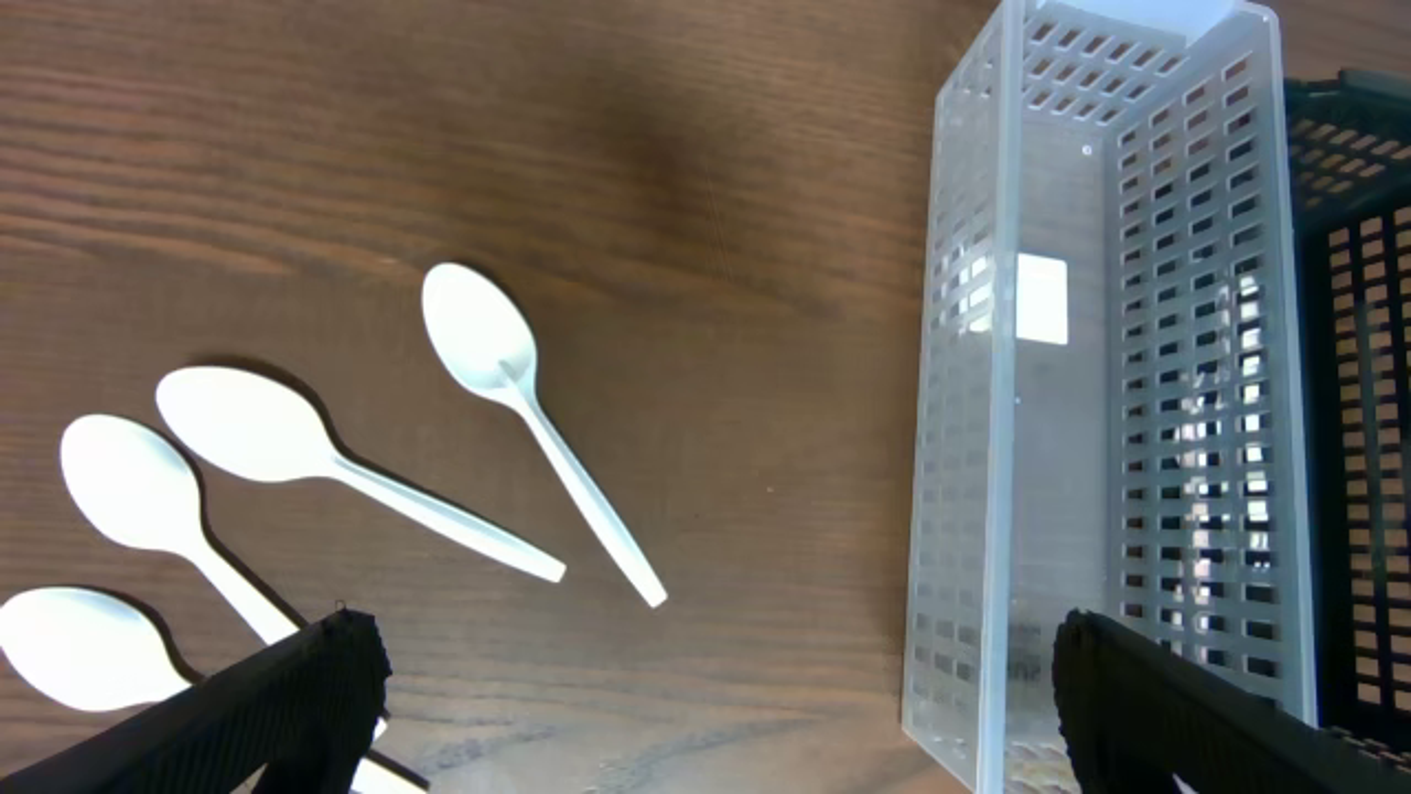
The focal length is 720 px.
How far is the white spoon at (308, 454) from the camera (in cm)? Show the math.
True size ≈ 17.6 cm
Edge pixels: (161, 381), (557, 579)
Apparent size = sqrt((557 - 161)^2 + (579 - 381)^2) = 443 px
Distance from the camera = focal length * true size / apparent size = 720 * 17.6 / 443 = 28.6 cm
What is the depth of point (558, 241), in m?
0.33
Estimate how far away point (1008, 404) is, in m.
0.26
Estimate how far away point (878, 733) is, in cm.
31.6
